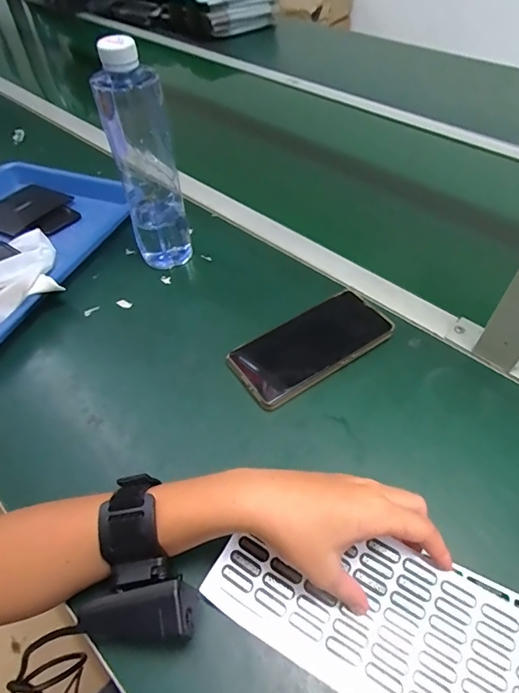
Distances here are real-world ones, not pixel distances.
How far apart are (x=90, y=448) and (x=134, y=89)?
1.071 feet

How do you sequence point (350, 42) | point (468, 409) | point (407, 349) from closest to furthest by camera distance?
point (468, 409)
point (407, 349)
point (350, 42)

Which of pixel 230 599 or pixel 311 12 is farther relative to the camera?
pixel 311 12

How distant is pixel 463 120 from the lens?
1468mm

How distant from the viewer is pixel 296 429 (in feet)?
1.245

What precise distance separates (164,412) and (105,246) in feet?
0.930

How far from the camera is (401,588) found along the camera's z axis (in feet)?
0.955

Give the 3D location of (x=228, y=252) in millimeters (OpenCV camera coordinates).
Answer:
(-39, -118, 530)

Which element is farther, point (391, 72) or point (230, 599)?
point (391, 72)

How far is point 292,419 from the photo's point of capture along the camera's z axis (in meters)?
0.385

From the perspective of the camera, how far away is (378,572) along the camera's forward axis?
0.297 m

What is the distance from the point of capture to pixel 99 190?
644 mm

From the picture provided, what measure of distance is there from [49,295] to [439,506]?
44.4 centimetres

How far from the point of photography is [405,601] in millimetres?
288

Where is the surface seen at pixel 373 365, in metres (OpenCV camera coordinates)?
(0.113, 0.019, 0.417)

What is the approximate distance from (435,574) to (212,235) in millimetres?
433

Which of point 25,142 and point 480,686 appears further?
point 25,142

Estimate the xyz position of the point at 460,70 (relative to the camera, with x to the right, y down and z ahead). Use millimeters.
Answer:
(649, -889, 1353)

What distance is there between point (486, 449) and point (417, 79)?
4.800ft

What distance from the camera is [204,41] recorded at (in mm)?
1095

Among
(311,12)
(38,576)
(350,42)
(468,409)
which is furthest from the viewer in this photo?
(311,12)

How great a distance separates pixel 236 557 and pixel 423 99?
5.335 ft

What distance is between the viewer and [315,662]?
0.883 feet
